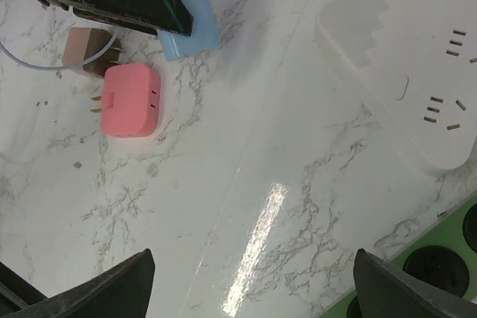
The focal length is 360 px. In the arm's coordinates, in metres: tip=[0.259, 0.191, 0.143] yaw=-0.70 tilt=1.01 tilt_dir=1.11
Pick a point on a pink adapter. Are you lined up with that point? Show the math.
Pink adapter: at (132, 107)
Spot straight below the gripper: (315, 254)
Offset right in the image ≈ -0.159 m
Offset up in the image ≈ 0.131 m
Image right, in the arm's axes = (cos(yaw), sin(yaw)) = (cos(-0.70), sin(-0.70)) = (0.765, -0.644)
Image up, in the arm's axes = (-sin(yaw), cos(yaw)) = (0.644, 0.765)
Move = offset right * image right + offset up * image up = -0.159 * (0.765, -0.644) + 0.131 * (0.644, 0.765) = (-0.037, 0.203) m
Goal = tip + move = (0.259, 0.191) + (-0.037, 0.203) = (0.222, 0.394) m
Length of the move = sqrt((-0.037)^2 + 0.203^2) = 0.206 m
Lined up (within 0.02 m)? 0.206 >= 0.02, so no
